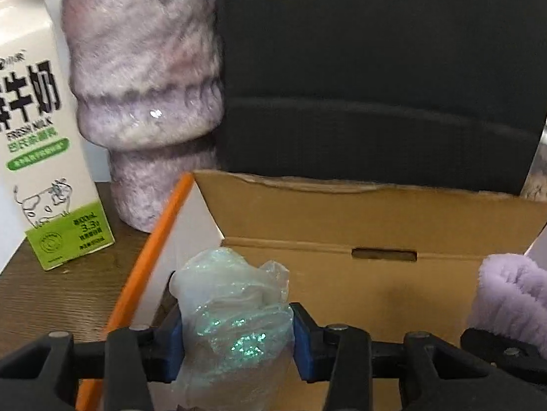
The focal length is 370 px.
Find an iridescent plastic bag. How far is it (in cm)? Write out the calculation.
Pixel: (237, 316)
Opposite edges: (183, 332), (292, 328)
Span in pixels = √((292 − 183)² + (332 − 328)²) = 109 px
Real span ≈ 3.8 cm
Distance from the camera = focal length × real span ÷ span in pixels = 370 × 3.8 ÷ 109 = 12.9 cm
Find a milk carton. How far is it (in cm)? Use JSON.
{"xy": [23, 99], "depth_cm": 22.0}
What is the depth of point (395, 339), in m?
0.237
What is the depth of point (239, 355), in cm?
11.7
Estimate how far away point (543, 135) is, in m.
0.226
